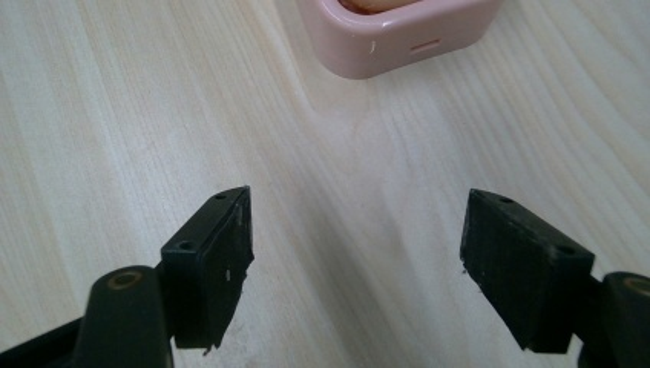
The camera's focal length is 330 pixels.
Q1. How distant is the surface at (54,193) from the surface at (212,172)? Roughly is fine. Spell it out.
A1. Seven centimetres

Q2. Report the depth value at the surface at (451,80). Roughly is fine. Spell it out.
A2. Fifteen centimetres

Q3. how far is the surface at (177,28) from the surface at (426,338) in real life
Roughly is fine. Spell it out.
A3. Eighteen centimetres

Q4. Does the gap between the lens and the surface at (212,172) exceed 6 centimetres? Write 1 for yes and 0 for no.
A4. 1

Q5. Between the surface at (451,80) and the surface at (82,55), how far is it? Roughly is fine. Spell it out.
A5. Seventeen centimetres

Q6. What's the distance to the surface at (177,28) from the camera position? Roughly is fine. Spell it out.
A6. Sixteen centimetres

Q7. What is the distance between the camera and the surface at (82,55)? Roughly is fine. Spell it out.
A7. Fifteen centimetres

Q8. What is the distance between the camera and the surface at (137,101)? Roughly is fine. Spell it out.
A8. Fifteen centimetres

